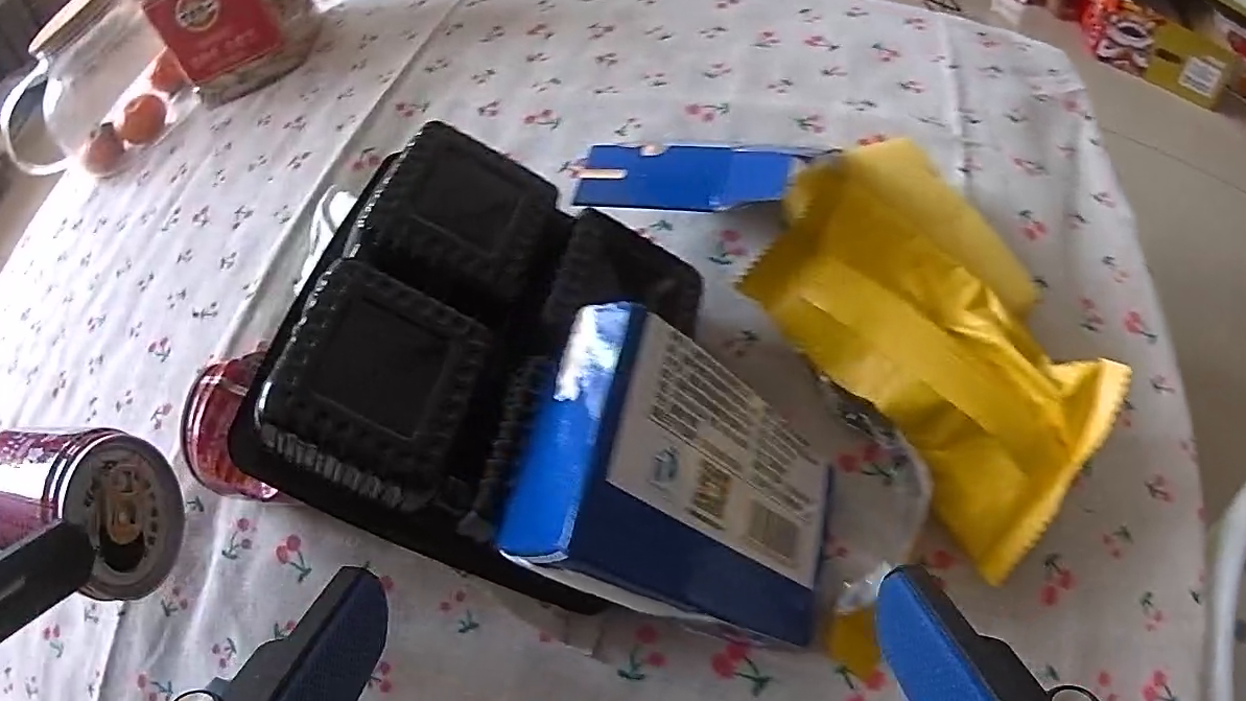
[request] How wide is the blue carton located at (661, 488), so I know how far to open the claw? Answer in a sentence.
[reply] From the image, the width of the blue carton located at (661, 488) is estimated at 0.059 meters.
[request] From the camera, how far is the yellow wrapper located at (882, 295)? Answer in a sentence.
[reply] The scene depth at the yellow wrapper located at (882, 295) is 0.178 meters.
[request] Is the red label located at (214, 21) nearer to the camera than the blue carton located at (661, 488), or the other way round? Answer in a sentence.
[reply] Depth-wise, of the blue carton located at (661, 488) and the red label located at (214, 21), the nearer is the blue carton.
